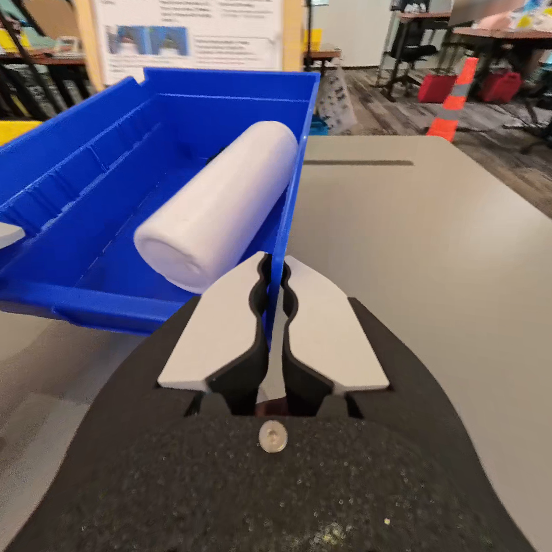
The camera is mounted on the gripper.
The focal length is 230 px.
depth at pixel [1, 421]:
18.1 centimeters.
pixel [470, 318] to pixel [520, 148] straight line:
316.5 centimeters.
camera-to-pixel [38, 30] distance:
186.0 centimeters.
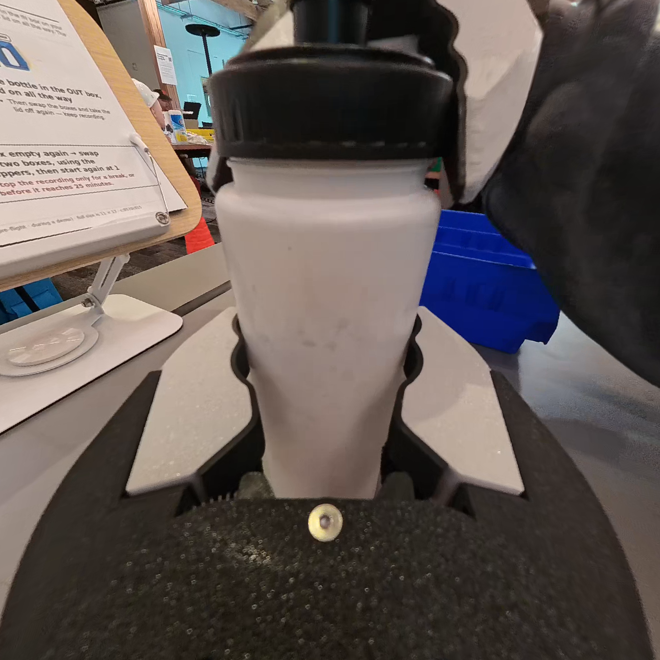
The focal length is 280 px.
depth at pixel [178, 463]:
6.2 centimeters.
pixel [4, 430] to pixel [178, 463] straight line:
28.2 centimeters.
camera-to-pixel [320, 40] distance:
6.4 centimeters.
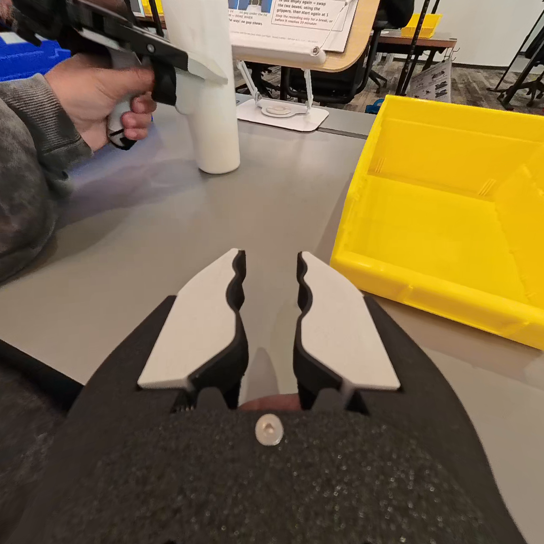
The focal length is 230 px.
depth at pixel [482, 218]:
31.6 centimeters.
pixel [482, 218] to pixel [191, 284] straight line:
40.0 centimeters.
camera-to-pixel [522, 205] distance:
28.5 centimeters.
